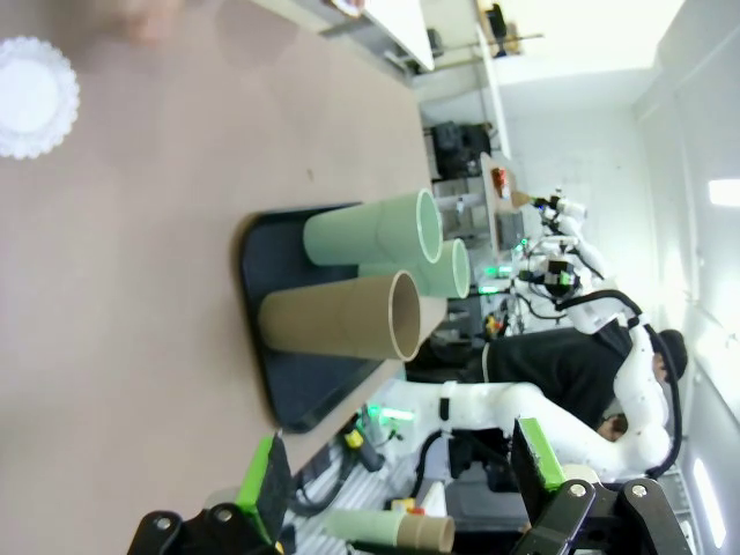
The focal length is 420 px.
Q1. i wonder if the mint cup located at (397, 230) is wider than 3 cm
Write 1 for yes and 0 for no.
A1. 1

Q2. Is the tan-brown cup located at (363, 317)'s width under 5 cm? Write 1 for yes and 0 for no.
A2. 0

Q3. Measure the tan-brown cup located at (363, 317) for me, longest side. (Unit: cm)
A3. 17.0 cm.

